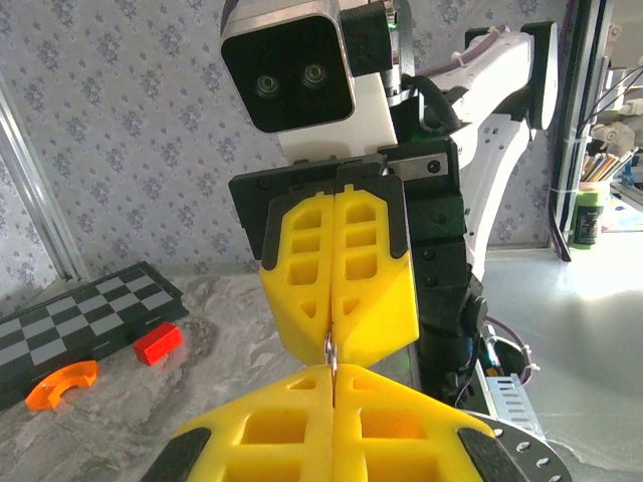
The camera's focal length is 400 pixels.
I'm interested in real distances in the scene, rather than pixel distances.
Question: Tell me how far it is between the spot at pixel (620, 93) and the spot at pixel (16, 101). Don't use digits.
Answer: Forty-two inches

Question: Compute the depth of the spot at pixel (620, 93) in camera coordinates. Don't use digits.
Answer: Twenty-four inches

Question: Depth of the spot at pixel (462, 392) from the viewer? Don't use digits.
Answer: Eighteen inches

